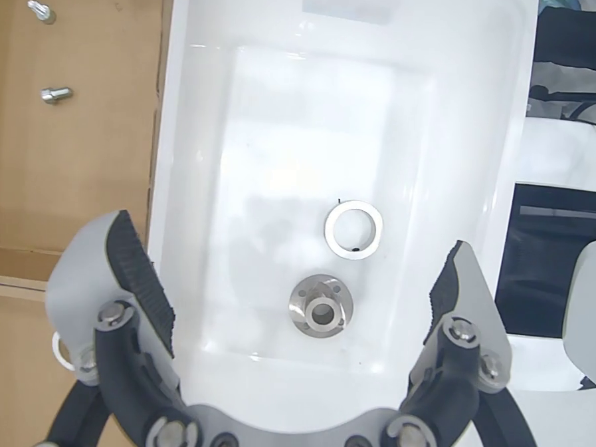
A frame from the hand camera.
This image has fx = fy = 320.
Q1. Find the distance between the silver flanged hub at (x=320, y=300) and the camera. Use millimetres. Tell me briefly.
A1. The camera is separated from the silver flanged hub at (x=320, y=300) by 260 millimetres.

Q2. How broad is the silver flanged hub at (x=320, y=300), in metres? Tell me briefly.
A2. The physical width of the silver flanged hub at (x=320, y=300) comes out to 0.056 metres.

